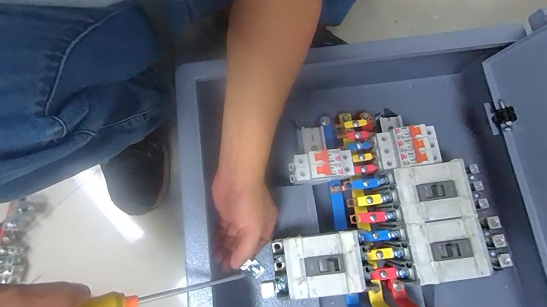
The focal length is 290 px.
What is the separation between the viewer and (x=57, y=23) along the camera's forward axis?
206 mm

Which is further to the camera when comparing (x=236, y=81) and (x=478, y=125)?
(x=478, y=125)

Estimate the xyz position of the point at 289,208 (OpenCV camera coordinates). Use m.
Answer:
(0.025, 0.085, 0.445)

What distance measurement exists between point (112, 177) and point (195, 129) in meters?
0.203

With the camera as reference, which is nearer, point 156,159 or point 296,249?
point 296,249

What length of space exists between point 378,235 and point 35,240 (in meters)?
0.578

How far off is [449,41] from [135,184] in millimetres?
518

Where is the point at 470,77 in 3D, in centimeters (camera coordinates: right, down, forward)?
(34.4, -13.3, 50.2)

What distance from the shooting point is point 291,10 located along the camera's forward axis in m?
0.270

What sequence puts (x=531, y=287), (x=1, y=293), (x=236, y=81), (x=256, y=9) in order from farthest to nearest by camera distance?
(x=531, y=287) > (x=236, y=81) > (x=256, y=9) > (x=1, y=293)

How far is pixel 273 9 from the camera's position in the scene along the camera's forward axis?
267 mm

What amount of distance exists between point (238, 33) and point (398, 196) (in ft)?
0.951

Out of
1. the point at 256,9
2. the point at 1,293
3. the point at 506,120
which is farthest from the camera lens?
the point at 506,120

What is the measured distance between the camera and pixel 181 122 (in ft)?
1.264

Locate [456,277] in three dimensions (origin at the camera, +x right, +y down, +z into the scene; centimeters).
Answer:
(22.9, 15.5, 36.0)

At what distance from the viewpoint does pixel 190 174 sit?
0.373 metres

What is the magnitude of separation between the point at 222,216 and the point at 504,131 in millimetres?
417

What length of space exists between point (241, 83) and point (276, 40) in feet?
0.189

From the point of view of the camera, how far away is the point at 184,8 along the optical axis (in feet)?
1.207

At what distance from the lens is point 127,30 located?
0.909 ft

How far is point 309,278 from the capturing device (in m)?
0.361

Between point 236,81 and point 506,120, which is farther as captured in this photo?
point 506,120

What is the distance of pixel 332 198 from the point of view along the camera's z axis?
468mm
